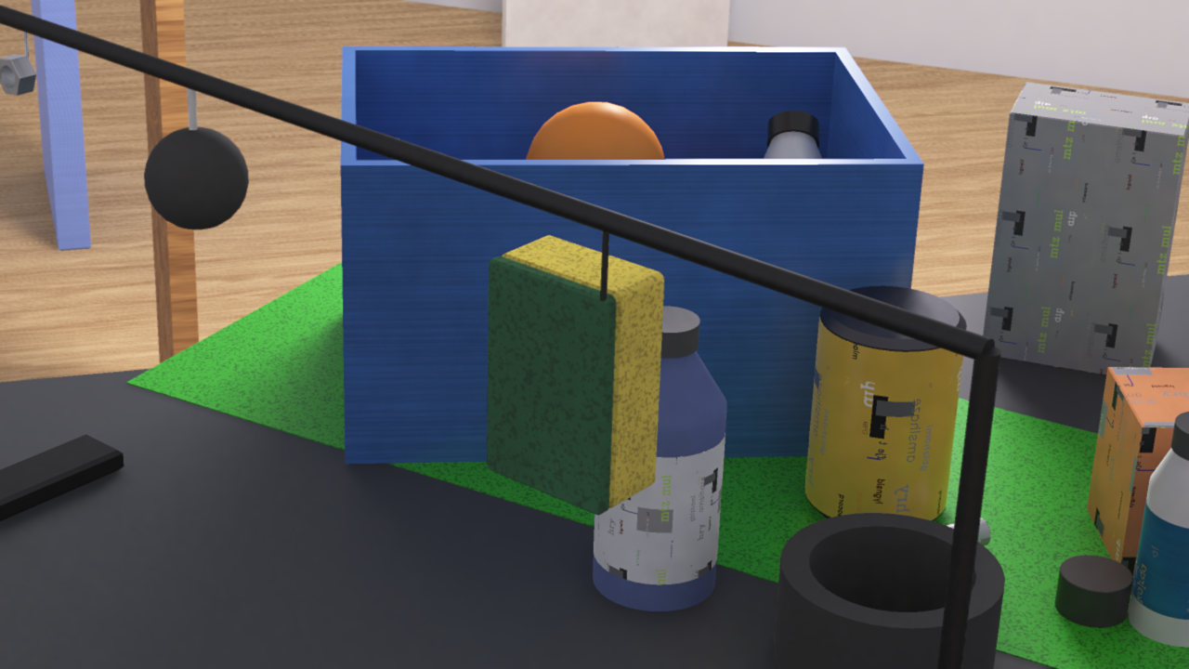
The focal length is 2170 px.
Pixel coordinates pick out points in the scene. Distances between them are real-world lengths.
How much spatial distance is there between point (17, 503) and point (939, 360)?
0.469 metres

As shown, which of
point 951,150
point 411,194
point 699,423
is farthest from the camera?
point 951,150

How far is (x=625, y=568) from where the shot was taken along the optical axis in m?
1.034

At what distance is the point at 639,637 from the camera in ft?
3.344

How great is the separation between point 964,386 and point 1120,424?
0.652ft

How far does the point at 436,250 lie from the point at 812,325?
20.5cm

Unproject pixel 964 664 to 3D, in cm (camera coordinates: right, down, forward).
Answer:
(16.4, 14.6, 96.3)

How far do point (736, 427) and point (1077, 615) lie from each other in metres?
0.223

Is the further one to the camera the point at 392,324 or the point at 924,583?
the point at 392,324

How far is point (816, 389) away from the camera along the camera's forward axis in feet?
3.641

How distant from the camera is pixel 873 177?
1.124m

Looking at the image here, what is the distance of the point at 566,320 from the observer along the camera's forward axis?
0.786m

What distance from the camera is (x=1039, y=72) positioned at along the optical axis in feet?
14.369

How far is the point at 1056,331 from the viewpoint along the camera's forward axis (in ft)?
4.255

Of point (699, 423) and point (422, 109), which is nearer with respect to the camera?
point (699, 423)

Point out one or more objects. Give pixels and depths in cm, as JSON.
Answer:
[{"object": "sponge", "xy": [573, 373], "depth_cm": 79.2}, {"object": "nut", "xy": [17, 74], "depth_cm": 94.9}]

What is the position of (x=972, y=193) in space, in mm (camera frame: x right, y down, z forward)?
(657, -245, 3781)

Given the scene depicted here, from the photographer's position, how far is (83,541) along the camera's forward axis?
1.082 meters
